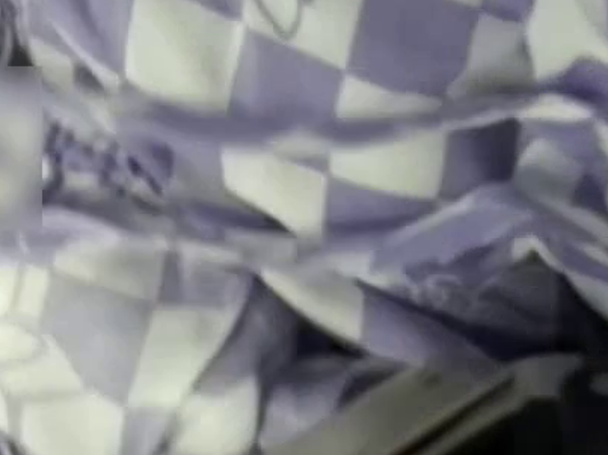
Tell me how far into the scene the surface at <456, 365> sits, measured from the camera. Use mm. approx. 132 millimetres
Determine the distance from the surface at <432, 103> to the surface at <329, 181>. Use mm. approx. 16 millimetres
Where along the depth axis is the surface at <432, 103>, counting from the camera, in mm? approx. 137 millimetres
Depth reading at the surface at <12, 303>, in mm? approx. 157 millimetres
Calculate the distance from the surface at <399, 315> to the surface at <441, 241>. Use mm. approx. 12 millimetres
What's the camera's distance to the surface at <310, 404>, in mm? approx. 143 millimetres
